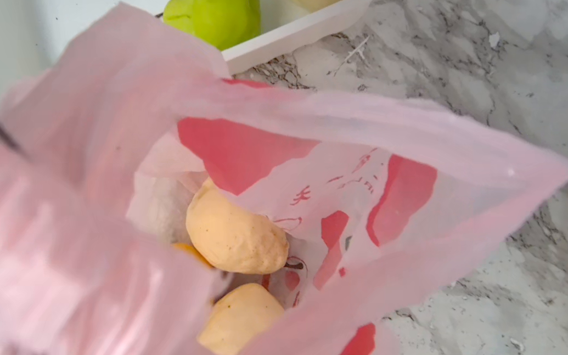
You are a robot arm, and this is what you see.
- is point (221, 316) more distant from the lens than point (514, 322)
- No
